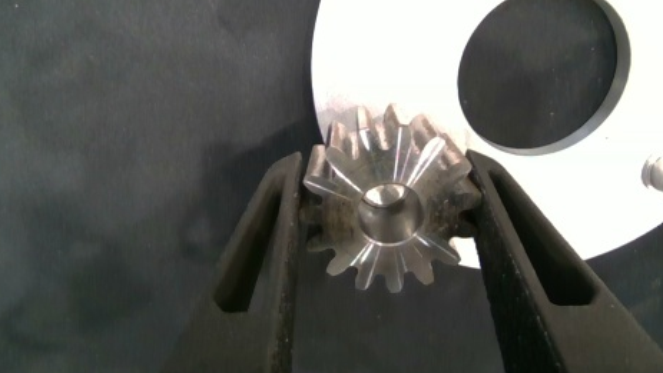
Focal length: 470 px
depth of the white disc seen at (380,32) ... 13.7 cm
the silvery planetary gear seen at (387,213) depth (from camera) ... 11.1 cm
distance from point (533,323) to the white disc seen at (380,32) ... 9.5 cm
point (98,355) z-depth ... 20.0 cm
